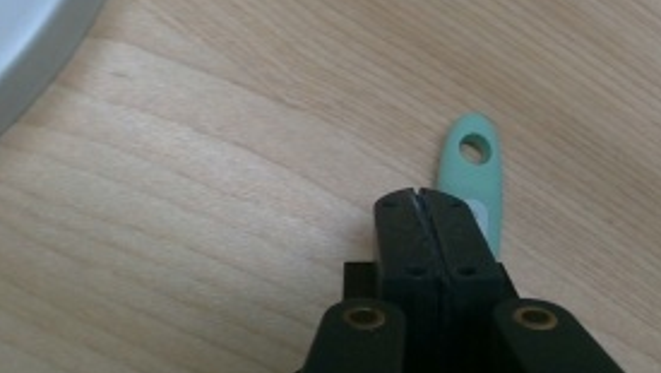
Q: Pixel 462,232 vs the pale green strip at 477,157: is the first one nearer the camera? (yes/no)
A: yes
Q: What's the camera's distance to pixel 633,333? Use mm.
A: approx. 115 millimetres
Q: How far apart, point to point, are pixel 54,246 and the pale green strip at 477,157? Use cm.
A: approx. 9.4 centimetres
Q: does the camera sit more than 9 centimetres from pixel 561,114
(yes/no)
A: yes
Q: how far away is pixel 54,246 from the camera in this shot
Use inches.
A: approx. 4.3 inches
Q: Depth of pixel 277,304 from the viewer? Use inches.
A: approx. 4.4 inches
